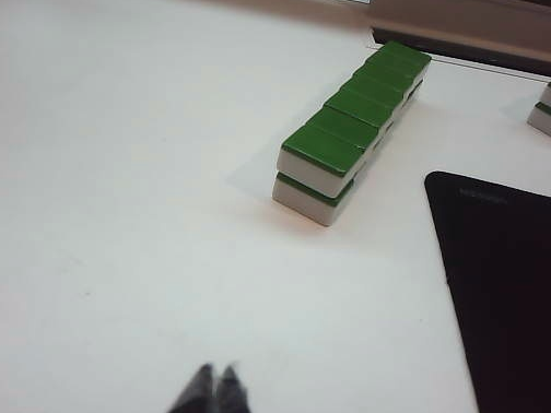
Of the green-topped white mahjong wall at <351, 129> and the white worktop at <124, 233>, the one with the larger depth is the green-topped white mahjong wall.
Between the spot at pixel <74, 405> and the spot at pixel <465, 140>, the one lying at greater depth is the spot at pixel <465, 140>.
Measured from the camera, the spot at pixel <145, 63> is 17.1 inches away.
